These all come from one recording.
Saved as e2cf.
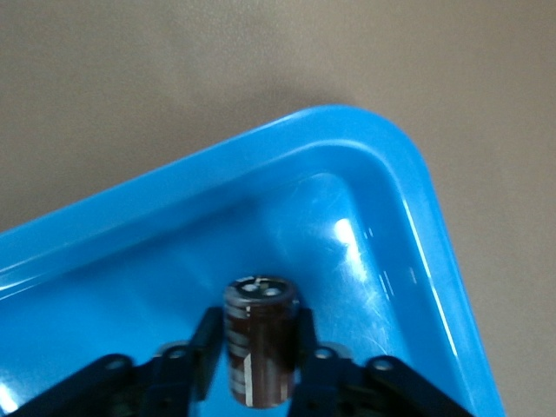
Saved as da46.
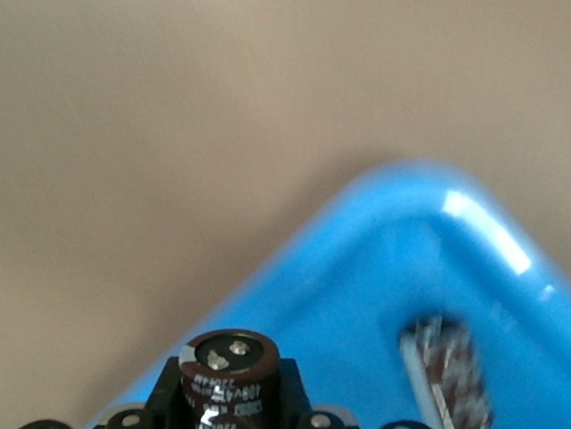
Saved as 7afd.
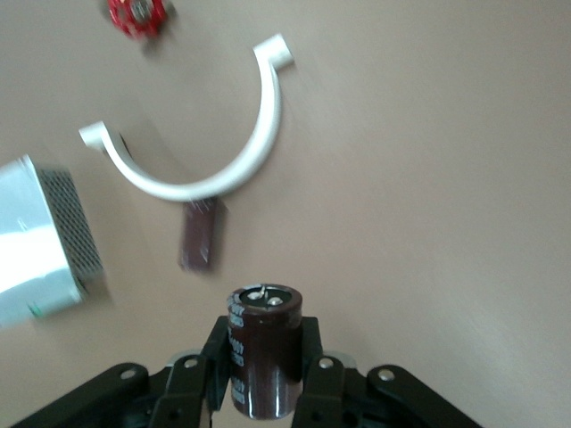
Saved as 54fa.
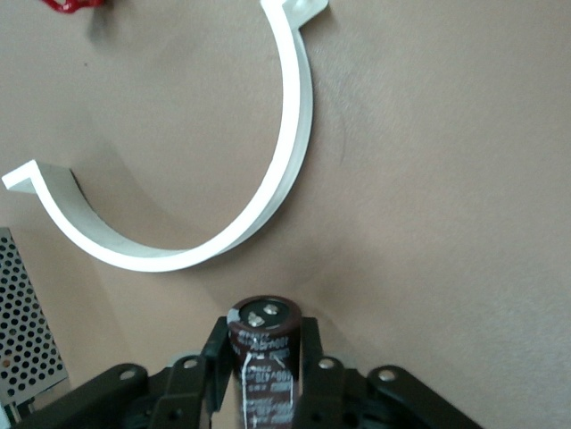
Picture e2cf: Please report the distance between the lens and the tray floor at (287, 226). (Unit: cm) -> Approximately 14.5 cm.
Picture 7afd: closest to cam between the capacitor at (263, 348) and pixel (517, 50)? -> The capacitor at (263, 348).
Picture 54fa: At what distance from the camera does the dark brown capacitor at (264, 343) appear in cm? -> Approximately 12.5 cm.
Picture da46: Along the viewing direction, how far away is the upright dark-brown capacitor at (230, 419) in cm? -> Approximately 12.5 cm.
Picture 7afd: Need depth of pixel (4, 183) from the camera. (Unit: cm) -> Approximately 30.5 cm.
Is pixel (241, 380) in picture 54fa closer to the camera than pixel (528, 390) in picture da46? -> Yes.
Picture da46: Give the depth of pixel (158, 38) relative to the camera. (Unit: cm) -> Approximately 20.2 cm.
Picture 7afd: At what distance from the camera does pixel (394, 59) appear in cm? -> Approximately 27.8 cm.
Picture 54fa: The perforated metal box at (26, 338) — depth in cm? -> Approximately 21.2 cm.
